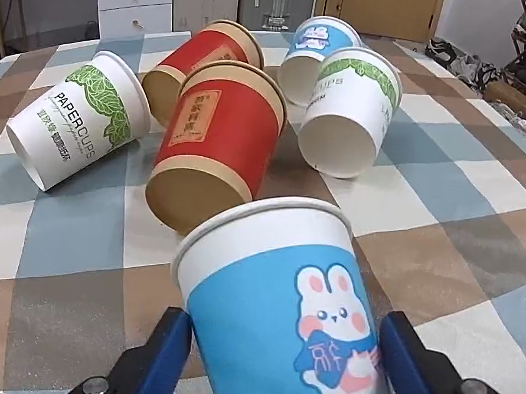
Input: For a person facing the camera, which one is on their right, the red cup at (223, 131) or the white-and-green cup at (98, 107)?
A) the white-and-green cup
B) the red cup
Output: A
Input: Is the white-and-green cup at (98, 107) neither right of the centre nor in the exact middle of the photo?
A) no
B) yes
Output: B
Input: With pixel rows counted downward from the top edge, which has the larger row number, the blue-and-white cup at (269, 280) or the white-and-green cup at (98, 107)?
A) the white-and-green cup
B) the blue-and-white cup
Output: B
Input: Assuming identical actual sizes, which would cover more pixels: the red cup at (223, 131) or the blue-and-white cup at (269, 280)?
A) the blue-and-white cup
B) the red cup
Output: A
